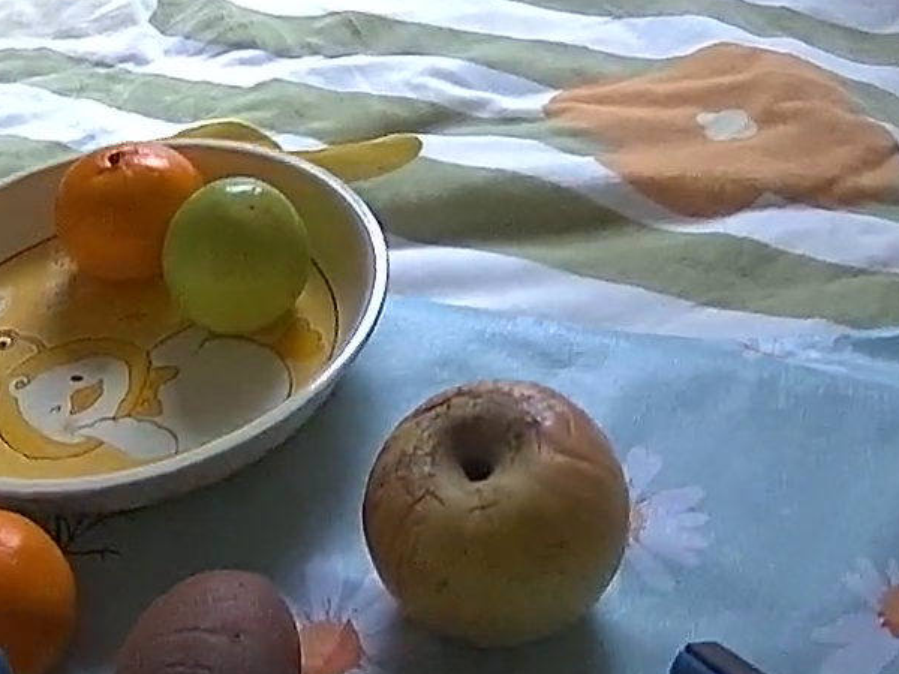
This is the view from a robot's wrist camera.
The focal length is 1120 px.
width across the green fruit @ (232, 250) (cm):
5.2
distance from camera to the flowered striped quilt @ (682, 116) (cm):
84.2
